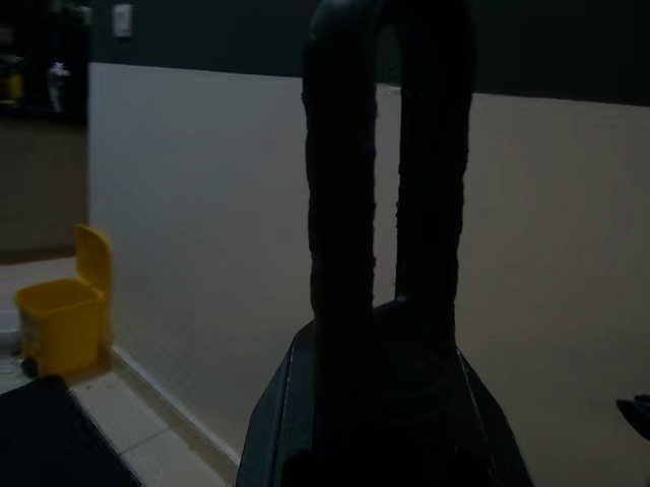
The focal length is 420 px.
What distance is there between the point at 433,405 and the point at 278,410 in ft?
0.087

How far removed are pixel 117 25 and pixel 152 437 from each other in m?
1.112

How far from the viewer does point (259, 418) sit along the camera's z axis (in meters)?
0.072

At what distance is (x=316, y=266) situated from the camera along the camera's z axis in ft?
0.220

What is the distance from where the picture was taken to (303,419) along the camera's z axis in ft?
0.221

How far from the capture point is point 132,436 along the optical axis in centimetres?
112.0

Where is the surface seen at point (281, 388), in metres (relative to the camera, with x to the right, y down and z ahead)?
(-0.008, 0.026, 0.074)

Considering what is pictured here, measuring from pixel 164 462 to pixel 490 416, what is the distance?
1.214 metres

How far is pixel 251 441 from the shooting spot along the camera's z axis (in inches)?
2.70

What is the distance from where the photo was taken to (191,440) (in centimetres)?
111.4

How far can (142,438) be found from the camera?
3.682 feet

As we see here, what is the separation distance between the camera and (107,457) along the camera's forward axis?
1047 mm

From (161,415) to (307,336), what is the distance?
51.37 inches

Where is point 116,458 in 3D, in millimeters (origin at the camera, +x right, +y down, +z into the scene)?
(-539, 557, 1049)

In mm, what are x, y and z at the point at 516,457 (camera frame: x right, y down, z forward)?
(33, 38, 71)

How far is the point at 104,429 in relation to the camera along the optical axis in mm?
1124

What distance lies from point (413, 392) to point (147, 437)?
4.197ft
